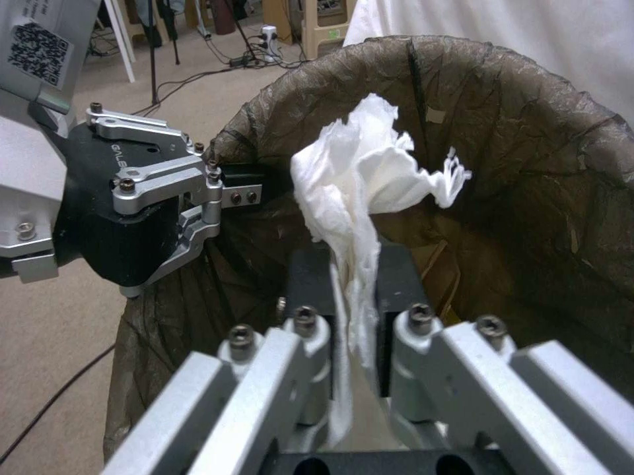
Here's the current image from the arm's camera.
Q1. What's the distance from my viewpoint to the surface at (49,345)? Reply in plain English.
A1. That's 636 mm.

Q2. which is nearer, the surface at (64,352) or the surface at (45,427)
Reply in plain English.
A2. The closer one is the surface at (45,427).

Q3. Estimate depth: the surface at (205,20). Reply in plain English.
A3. Maybe 2238 mm.

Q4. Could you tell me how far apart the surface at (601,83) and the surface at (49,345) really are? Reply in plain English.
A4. The distance is about 919 mm.

